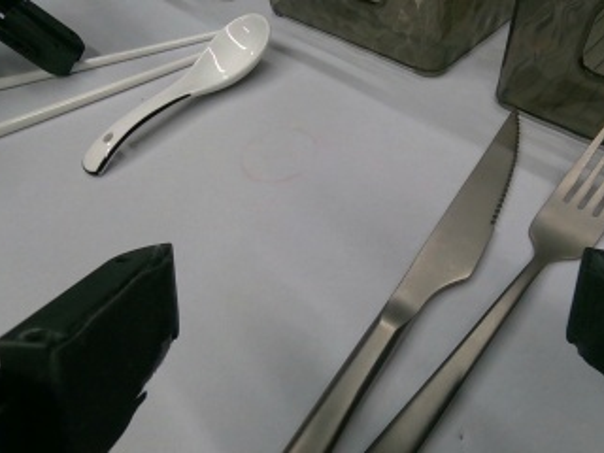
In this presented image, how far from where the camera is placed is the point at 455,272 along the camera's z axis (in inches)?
5.82

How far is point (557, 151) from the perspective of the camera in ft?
0.570

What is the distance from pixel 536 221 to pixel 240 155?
0.456 ft

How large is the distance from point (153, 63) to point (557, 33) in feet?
0.780

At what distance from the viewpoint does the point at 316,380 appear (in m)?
0.137

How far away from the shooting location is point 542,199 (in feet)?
0.529

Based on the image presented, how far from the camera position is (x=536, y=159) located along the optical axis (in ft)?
0.569

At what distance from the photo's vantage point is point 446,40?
20.9 centimetres

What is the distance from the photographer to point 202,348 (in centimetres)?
15.2

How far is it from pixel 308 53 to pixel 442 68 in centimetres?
8.3

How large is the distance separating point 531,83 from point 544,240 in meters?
0.078

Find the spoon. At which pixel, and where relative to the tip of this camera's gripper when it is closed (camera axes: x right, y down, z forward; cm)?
[204, 67], offset (-7.4, -10.4, 13.6)

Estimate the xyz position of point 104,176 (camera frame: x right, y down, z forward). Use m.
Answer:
(-0.102, -0.026, 0.219)

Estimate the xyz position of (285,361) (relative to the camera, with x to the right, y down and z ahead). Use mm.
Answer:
(-5, 47, 143)

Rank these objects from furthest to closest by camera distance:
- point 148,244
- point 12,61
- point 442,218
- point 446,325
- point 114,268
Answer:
point 12,61, point 148,244, point 442,218, point 446,325, point 114,268

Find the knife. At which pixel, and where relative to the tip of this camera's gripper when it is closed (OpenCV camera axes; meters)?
(459, 227), offset (0.046, -0.008, 0.048)

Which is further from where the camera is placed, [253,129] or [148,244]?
[253,129]

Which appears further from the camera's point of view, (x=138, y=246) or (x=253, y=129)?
(x=253, y=129)

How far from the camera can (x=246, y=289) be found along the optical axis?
0.533ft
